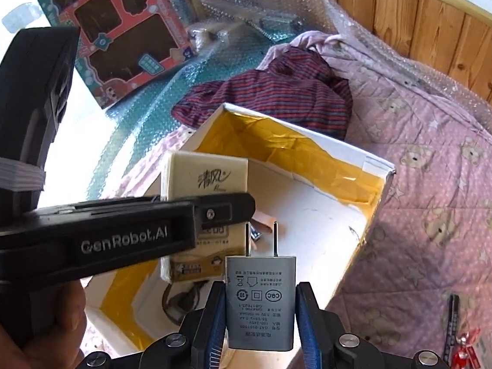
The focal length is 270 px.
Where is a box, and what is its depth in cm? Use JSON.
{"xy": [327, 222], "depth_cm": 36.2}
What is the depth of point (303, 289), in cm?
11.0
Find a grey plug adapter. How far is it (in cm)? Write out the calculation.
Pixel: (261, 302)
Edge pixels: (226, 286), (295, 286)
Size in the image = 295 - 226 = 69 px
Actual size ≈ 2.9 cm
Distance from the camera = focal length * actual size / size in the image = 270 * 2.9 / 69 = 11.3 cm
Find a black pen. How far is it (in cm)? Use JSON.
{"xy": [452, 319], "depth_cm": 26.8}
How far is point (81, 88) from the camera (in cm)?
69.5
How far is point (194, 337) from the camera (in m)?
0.080
